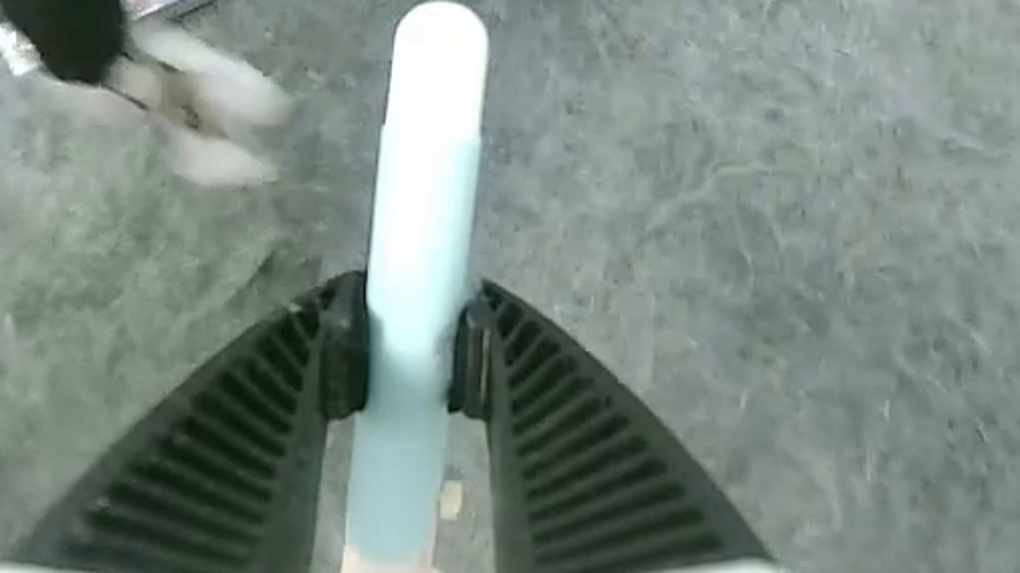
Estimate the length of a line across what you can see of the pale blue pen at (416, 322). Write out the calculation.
True size: about 1.2 cm
Edges: (369, 318), (456, 326)
Apparent size = sqrt((456 - 369)^2 + (326 - 318)^2) = 87 px
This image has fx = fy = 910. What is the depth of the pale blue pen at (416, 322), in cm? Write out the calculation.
Distance from the camera = focal length * true size / apparent size = 910 * 1.2 / 87 = 12.6 cm
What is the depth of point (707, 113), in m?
0.29
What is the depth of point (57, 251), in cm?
26.4
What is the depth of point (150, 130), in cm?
27.0
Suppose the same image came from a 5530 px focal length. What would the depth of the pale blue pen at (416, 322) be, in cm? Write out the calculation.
Distance from the camera = focal length * true size / apparent size = 5530 * 1.2 / 87 = 76.3 cm
